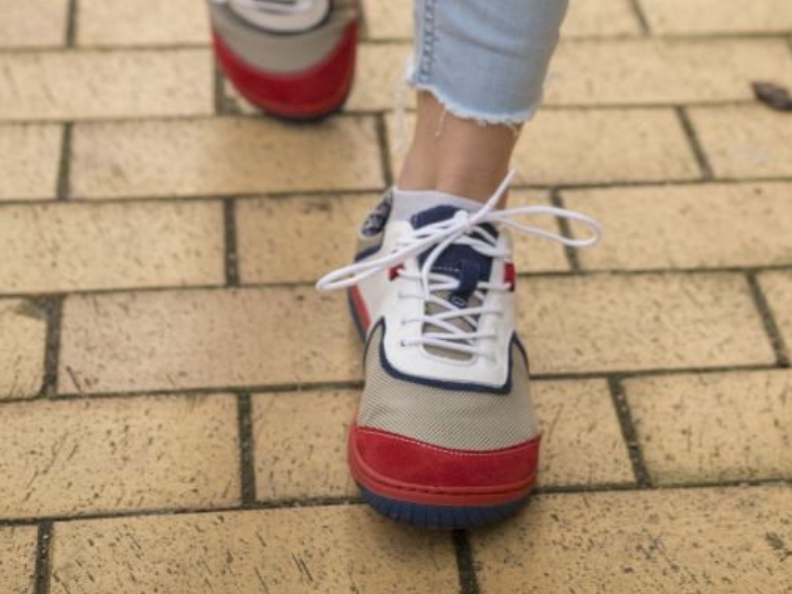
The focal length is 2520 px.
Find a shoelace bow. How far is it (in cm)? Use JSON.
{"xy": [440, 285], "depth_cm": 129.6}
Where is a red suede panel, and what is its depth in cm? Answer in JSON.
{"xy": [440, 467], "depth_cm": 124.9}
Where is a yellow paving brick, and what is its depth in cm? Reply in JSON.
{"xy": [246, 579], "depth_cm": 122.9}
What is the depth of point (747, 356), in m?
1.395
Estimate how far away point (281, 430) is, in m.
1.317
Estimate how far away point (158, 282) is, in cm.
140.5
